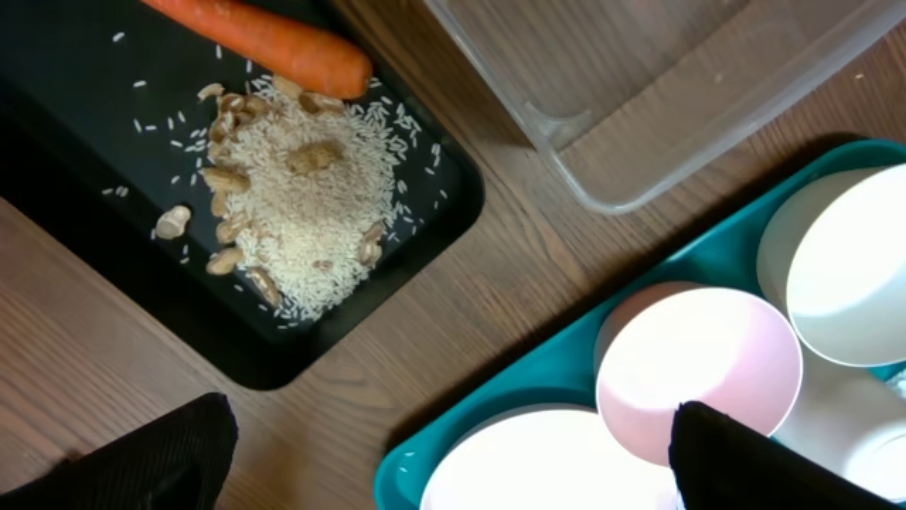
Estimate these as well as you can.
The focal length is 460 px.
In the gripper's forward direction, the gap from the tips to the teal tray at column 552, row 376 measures eighteen centimetres.
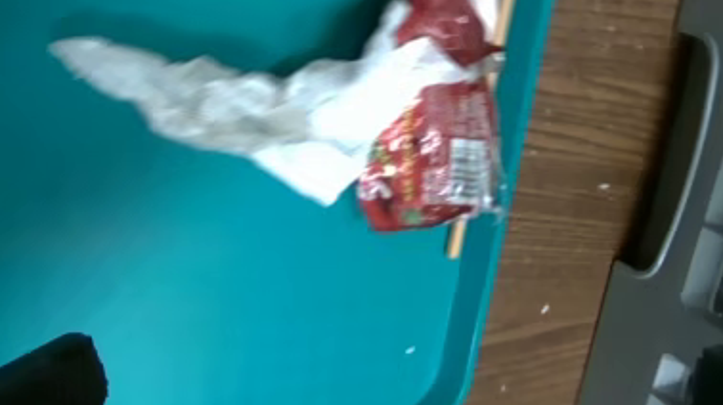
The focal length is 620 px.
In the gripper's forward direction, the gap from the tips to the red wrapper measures twenty centimetres.
